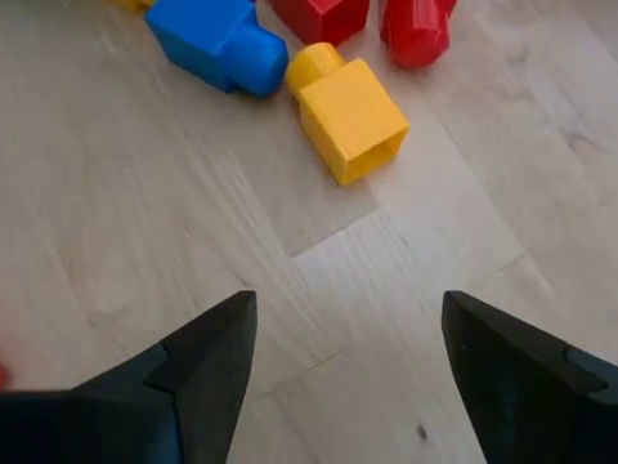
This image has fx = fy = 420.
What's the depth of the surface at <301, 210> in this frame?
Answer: Approximately 0.193 m
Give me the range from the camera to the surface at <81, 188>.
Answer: Approximately 0.198 m
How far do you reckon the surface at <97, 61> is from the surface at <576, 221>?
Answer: Approximately 0.246 m
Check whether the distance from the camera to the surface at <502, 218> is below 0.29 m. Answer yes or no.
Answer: Yes
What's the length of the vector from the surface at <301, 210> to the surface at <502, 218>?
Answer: Approximately 0.092 m
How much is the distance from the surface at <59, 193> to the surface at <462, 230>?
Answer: Approximately 0.189 m
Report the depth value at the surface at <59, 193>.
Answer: Approximately 0.197 m
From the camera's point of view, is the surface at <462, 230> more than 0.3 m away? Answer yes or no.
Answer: No
